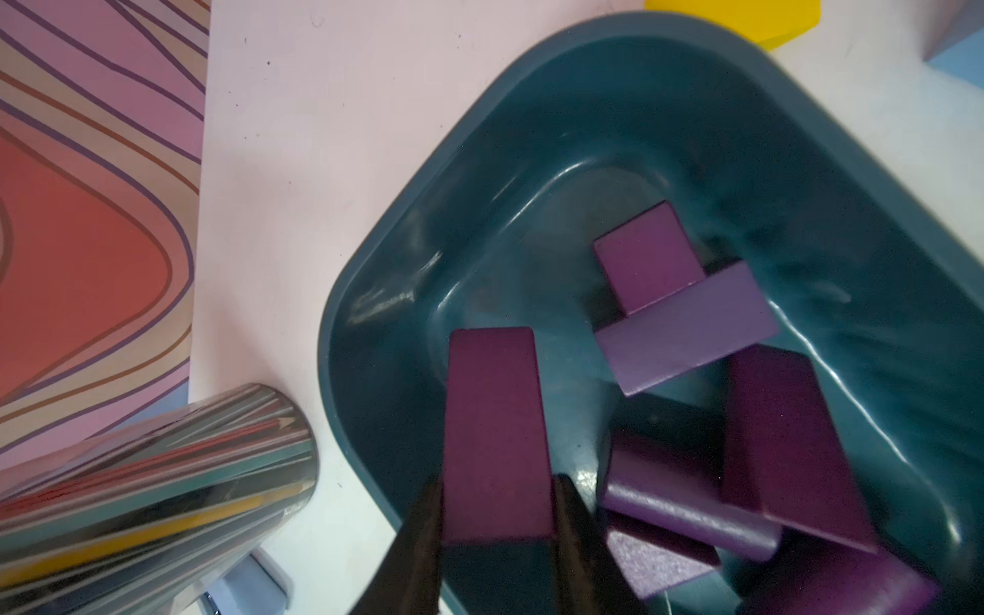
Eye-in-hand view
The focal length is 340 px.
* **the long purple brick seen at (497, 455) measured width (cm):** 3
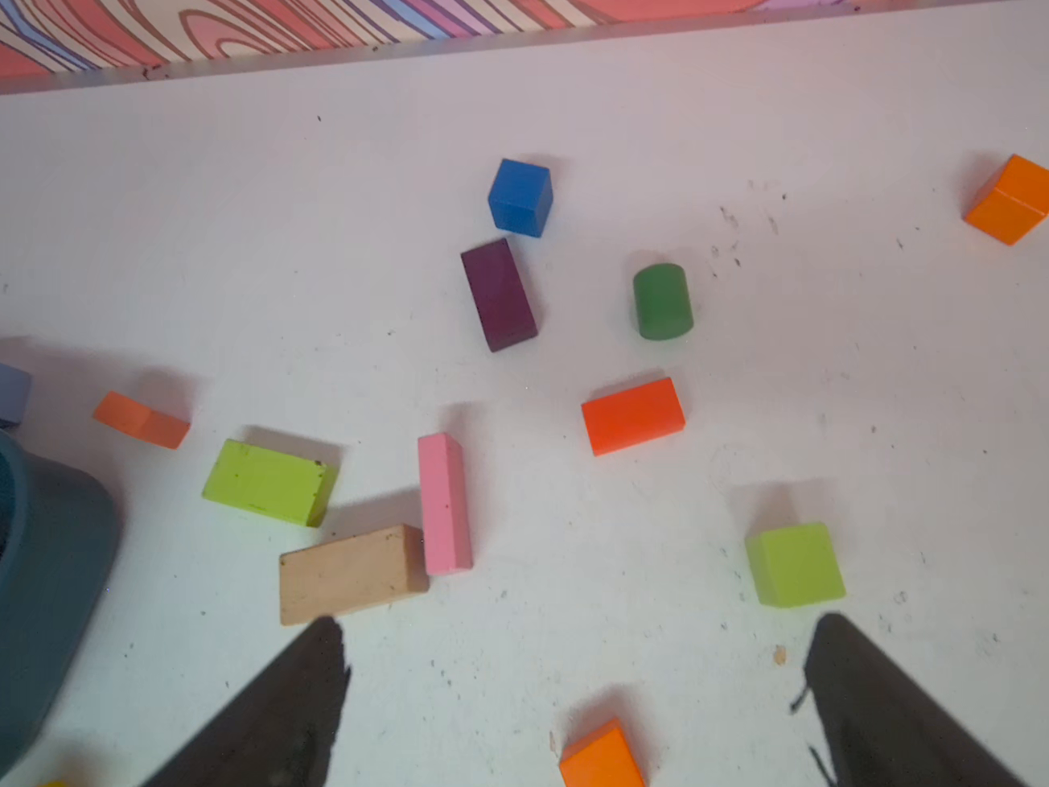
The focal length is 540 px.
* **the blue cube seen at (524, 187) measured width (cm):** 4
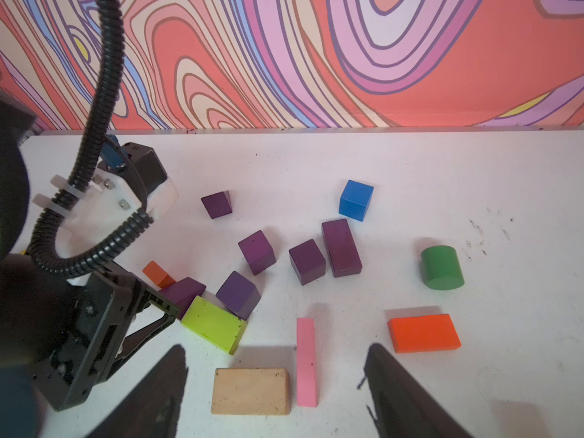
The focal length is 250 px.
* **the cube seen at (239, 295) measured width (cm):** 4
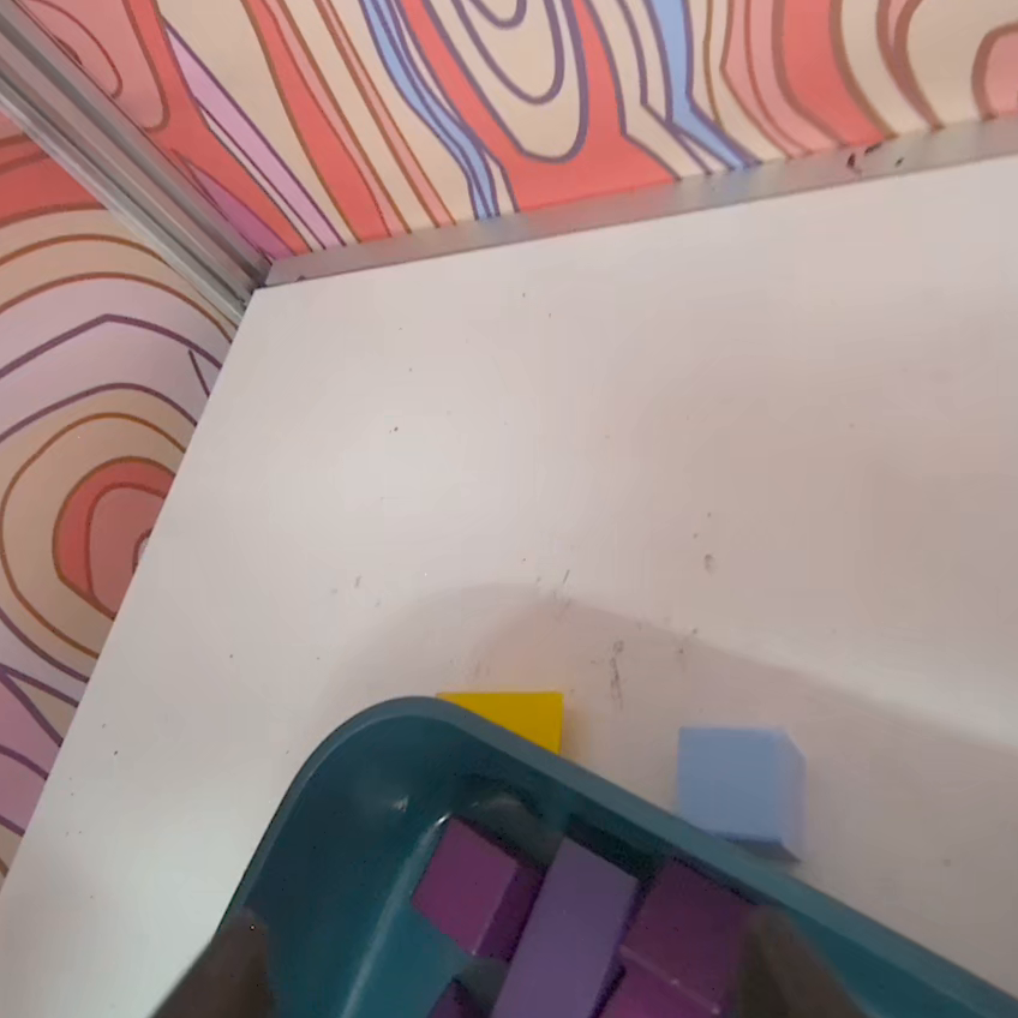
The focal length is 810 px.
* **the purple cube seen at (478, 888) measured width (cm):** 4
